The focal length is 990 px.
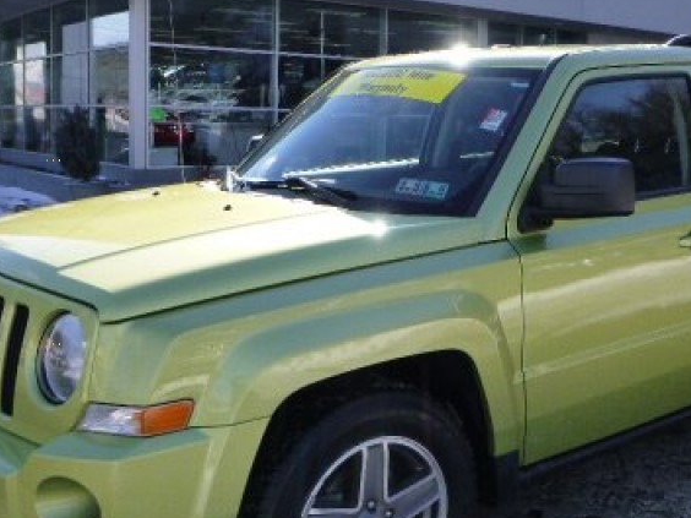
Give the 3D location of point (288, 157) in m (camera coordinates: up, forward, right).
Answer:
(0.41, 4.00, -0.23)

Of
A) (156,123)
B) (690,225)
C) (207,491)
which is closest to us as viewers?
(207,491)

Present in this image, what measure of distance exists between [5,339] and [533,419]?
1.64 meters

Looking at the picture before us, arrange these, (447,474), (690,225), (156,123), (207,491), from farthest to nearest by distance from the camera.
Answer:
1. (156,123)
2. (690,225)
3. (447,474)
4. (207,491)

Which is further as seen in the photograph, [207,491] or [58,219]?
[58,219]

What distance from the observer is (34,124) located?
2001 centimetres

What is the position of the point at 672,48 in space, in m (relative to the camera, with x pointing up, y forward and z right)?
(0.88, 3.97, 1.36)

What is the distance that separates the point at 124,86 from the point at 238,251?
13447mm

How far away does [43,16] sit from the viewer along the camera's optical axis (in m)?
19.5

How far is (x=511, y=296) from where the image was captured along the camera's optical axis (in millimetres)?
3110

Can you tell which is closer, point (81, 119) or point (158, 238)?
point (158, 238)

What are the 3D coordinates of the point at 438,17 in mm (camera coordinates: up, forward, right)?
(4630, 18598, 1770)

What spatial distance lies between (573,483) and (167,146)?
12.4 meters

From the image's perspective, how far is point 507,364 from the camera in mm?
3106

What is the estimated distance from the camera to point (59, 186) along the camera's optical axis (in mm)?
15728

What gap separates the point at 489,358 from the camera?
3.03 m

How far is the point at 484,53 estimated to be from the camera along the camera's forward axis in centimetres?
391

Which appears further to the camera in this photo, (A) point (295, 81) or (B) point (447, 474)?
(A) point (295, 81)

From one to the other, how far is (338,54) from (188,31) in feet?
9.81

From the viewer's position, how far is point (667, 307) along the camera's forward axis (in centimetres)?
359

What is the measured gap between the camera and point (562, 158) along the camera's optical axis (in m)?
3.39

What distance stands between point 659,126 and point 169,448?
2281mm

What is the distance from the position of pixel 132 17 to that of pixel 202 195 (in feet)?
39.0
